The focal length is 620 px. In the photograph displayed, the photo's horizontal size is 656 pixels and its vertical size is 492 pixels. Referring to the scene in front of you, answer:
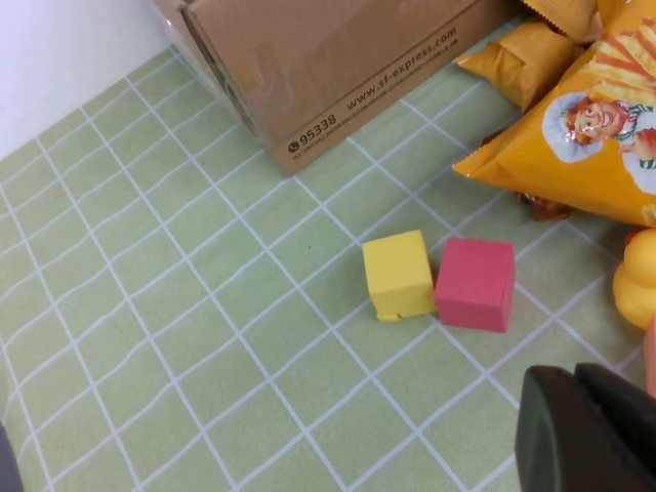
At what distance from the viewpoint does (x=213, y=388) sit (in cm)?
37.8

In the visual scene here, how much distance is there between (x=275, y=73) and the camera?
14.53 inches

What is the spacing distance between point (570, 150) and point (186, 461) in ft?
0.87

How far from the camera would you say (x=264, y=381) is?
1.216 feet

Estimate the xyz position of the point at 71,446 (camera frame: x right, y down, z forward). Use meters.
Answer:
(-0.157, 0.119, 0.388)

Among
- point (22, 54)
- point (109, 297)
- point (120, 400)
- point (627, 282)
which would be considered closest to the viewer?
point (627, 282)

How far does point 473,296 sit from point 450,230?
7.6 cm

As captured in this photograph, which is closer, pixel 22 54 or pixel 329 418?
pixel 329 418

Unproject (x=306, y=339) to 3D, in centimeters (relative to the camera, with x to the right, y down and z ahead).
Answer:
(-1.1, 5.2, 37.7)

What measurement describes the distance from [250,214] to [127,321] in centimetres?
11.2

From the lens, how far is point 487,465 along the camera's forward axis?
0.31m

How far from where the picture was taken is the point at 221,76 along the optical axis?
366mm

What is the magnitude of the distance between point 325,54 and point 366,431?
22.4cm

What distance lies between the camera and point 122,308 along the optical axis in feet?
1.42

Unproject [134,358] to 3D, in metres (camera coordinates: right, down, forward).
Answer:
(-0.124, 0.068, 0.408)

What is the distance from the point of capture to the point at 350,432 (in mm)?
340

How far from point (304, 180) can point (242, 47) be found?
11.9cm

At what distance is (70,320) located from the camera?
44.1 centimetres

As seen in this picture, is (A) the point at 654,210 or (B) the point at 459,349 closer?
(A) the point at 654,210

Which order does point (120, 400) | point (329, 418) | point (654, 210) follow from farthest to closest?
point (120, 400) → point (329, 418) → point (654, 210)

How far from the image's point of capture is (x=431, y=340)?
1.157 ft

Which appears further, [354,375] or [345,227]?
[345,227]

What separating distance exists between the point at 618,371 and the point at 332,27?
0.813 feet
